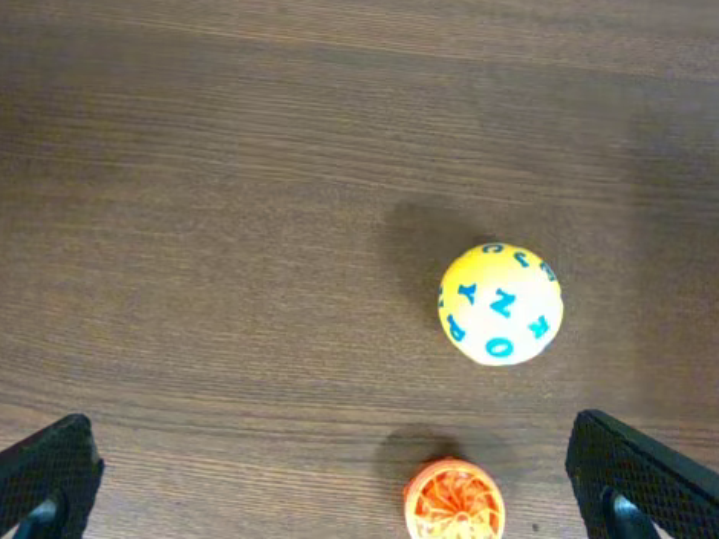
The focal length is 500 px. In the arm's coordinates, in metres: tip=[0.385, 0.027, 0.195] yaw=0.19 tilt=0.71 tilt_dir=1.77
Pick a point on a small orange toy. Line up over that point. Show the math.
Small orange toy: at (453, 501)
Going straight down, the gripper lands at: (338, 410)
Offset right in the image: about 0.061 m
Offset up in the image: about -0.044 m
Image right, in the arm's axes = (cos(yaw), sin(yaw)) = (cos(0.19), sin(0.19)) = (0.982, 0.189)
Image up, in the arm's axes = (-sin(yaw), cos(yaw)) = (-0.189, 0.982)
Move = offset right * image right + offset up * image up = 0.061 * (0.982, 0.189) + (-0.044) * (-0.189, 0.982) = (0.068, -0.032) m
New position = tip + move = (0.385, 0.027) + (0.068, -0.032) = (0.453, -0.005) m
Length of the move = sqrt(0.068^2 + (-0.032)^2) = 0.075 m
Lined up already (within 0.02 m)? 0.075 >= 0.02, so no
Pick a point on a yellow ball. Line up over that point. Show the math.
Yellow ball: at (501, 307)
Going straight down, the gripper lands at: (338, 410)
Offset right in the image: about 0.079 m
Offset up in the image: about 0.052 m
Image right, in the arm's axes = (cos(yaw), sin(yaw)) = (cos(0.19), sin(0.19)) = (0.982, 0.189)
Image up, in the arm's axes = (-sin(yaw), cos(yaw)) = (-0.189, 0.982)
Move = offset right * image right + offset up * image up = 0.079 * (0.982, 0.189) + 0.052 * (-0.189, 0.982) = (0.068, 0.066) m
New position = tip + move = (0.385, 0.027) + (0.068, 0.066) = (0.453, 0.093) m
Length of the move = sqrt(0.068^2 + 0.066^2) = 0.095 m
Lined up already (within 0.02 m)? 0.095 >= 0.02, so no
